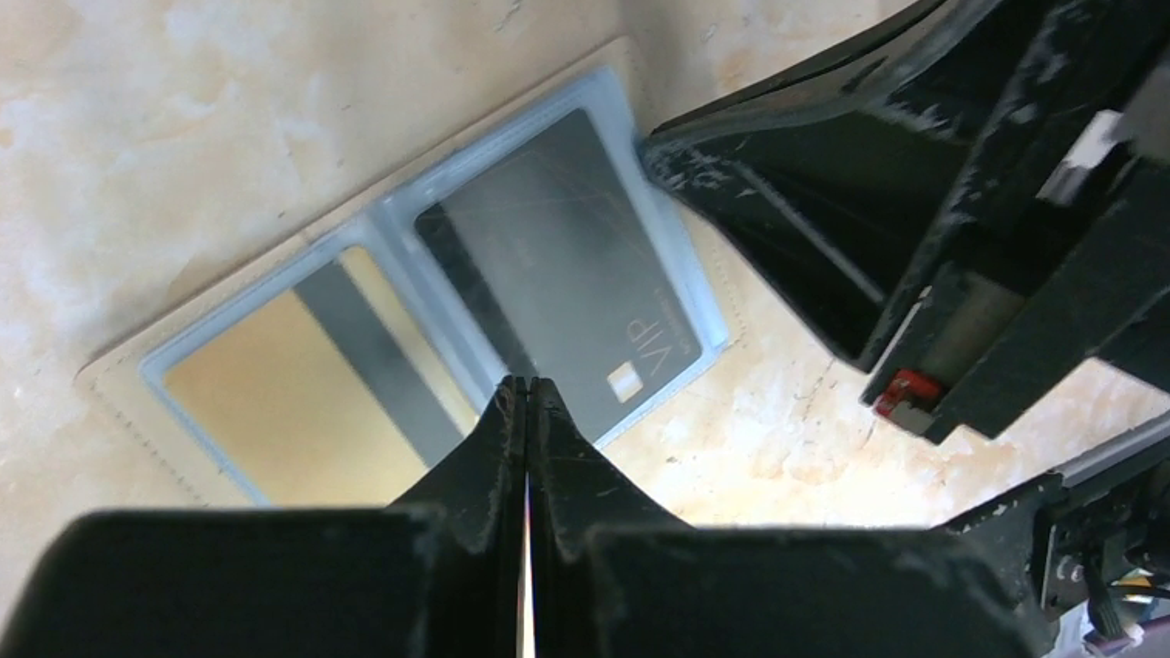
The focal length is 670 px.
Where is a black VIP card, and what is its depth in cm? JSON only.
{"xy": [538, 243], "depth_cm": 17.7}
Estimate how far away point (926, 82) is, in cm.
10.0
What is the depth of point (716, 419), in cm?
23.0
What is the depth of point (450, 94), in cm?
16.5
